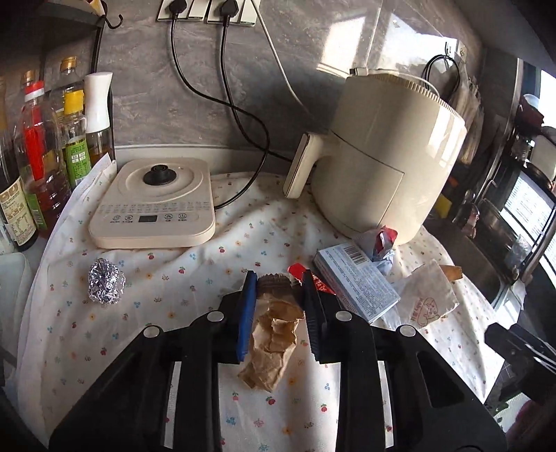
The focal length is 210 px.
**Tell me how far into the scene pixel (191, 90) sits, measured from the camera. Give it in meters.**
0.313 m

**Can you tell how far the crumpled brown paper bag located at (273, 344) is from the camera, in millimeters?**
147 mm

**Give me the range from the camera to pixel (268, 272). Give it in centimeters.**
24.3 cm

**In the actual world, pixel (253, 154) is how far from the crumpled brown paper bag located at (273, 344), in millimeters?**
364 mm

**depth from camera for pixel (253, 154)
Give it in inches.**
16.6 in

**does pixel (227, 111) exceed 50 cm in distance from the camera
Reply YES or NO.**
NO

